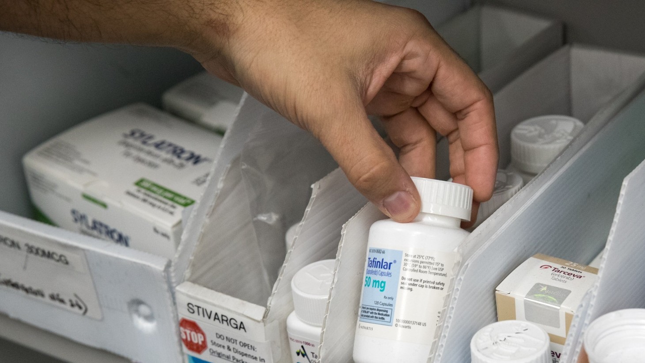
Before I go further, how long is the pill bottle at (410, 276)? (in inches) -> I make the pill bottle at (410, 276) about 4.1 inches.
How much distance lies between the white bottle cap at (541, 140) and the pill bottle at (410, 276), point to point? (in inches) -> Close to 7.8 inches.
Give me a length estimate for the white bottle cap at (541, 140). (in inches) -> I'd say 2.0 inches.
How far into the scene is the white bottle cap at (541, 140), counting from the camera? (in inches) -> Approximately 29.1 inches.
